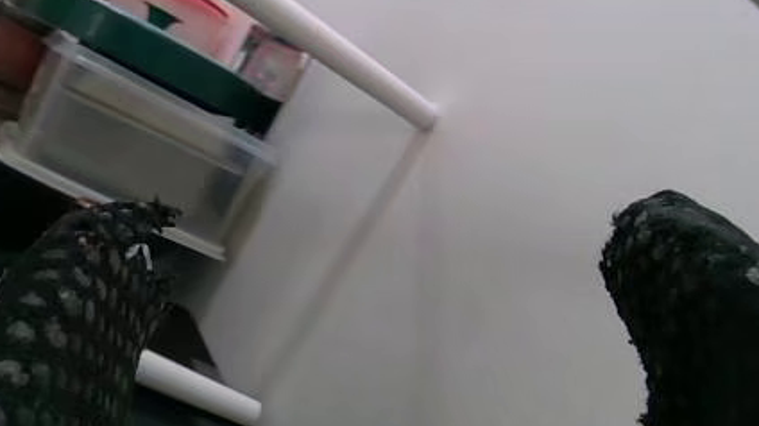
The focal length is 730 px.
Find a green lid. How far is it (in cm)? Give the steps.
Pixel: (110, 31)
Edge pixels: (135, 70), (157, 29)
Size in the image = √((157 − 135)² + (70 − 29)²) = 47 px
Actual size ≈ 5.5 cm
Depth = focal length × actual size ÷ size in the image = 730 × 5.5 ÷ 47 = 85.4 cm
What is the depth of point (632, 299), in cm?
9.1
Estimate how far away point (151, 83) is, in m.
0.85
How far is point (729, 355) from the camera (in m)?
0.07
